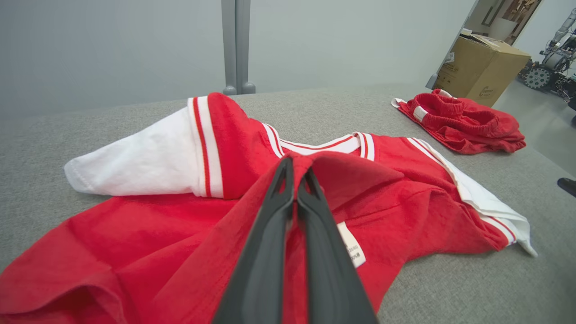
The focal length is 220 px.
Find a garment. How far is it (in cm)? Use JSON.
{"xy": [474, 128], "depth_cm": 28.5}
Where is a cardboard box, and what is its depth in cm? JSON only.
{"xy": [477, 77], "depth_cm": 87.1}
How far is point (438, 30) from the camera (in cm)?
81.0
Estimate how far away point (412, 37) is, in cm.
78.0
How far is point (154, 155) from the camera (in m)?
0.156
